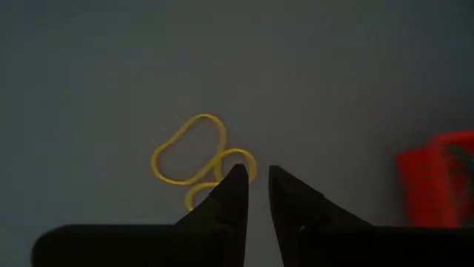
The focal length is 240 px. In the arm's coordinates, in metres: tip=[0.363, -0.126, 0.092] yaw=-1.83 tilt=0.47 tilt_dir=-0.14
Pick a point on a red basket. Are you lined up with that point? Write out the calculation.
Red basket: at (438, 188)
Spot straight below the gripper: (258, 171)
Offset right in the picture ≈ 0.105 m
Offset up in the picture ≈ -0.008 m
Picture right, in the arm's axes = (cos(yaw), sin(yaw)) = (cos(-1.83), sin(-1.83)) = (-0.256, -0.967)
Picture up, in the arm's axes = (-sin(yaw), cos(yaw)) = (0.967, -0.256)
Move = offset right × picture right + offset up × picture up = 0.105 × (-0.256, -0.967) + (-0.008) × (0.967, -0.256) = (-0.035, -0.099) m
Target = tip + move = (0.363, -0.126) + (-0.035, -0.099) = (0.328, -0.225) m
Distance to move = √((-0.035)² + (-0.099)²) = 0.105 m
Lined up (within 0.02 m)? 0.105 ≥ 0.02, so no
